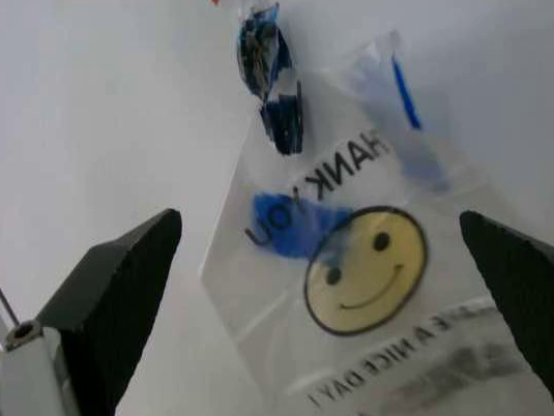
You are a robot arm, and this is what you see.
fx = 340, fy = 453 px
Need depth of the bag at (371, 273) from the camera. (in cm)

35.2 centimetres

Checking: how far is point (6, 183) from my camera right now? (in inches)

25.8 inches

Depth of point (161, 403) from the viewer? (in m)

0.587 metres

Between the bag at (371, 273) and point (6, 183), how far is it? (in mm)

695 millimetres

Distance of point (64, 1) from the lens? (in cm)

47.2 centimetres

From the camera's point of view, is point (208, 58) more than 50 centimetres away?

No

